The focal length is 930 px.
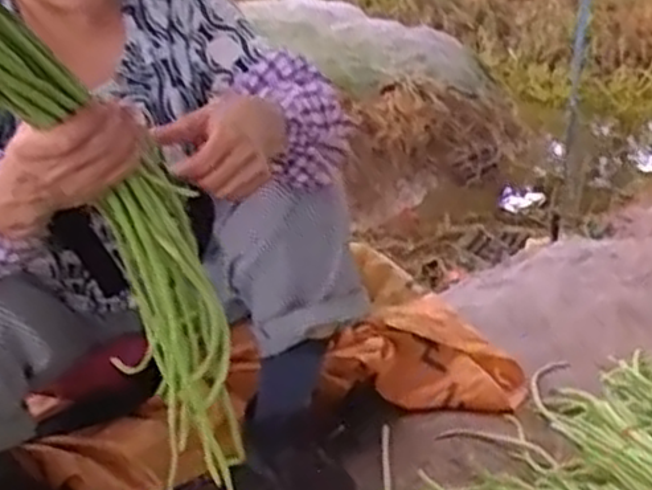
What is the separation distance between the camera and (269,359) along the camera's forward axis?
116.7 cm

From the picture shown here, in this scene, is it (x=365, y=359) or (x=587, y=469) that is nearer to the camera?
(x=587, y=469)

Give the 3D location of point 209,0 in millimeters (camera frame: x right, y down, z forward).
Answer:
(-145, -304, 1187)

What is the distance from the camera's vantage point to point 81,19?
1049 millimetres

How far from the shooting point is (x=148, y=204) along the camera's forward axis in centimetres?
79.8

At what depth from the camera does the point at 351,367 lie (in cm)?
130.0

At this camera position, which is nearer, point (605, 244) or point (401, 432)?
point (401, 432)

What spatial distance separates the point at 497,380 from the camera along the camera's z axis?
137.1cm

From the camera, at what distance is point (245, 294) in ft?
3.818

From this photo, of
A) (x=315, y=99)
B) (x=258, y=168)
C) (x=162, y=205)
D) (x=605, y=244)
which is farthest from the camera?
(x=605, y=244)

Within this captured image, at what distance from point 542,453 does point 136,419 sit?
1.797 feet

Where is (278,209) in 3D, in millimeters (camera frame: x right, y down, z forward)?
(-53, -39, 1056)

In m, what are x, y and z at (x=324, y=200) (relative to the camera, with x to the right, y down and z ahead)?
(-0.001, -0.052, 1.110)

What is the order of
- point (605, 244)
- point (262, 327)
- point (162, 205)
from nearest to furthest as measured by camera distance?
point (162, 205) → point (262, 327) → point (605, 244)

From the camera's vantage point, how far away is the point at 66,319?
107.0 centimetres

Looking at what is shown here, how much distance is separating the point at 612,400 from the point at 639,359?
0.136 metres

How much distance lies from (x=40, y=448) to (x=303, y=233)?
0.427 m

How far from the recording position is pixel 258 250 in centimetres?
109.6

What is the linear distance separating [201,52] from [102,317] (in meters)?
0.332

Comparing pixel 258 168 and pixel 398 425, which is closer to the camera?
pixel 258 168

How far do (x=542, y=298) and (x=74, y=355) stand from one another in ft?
3.314

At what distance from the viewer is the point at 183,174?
878 millimetres

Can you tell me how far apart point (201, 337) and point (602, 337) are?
100.9 cm
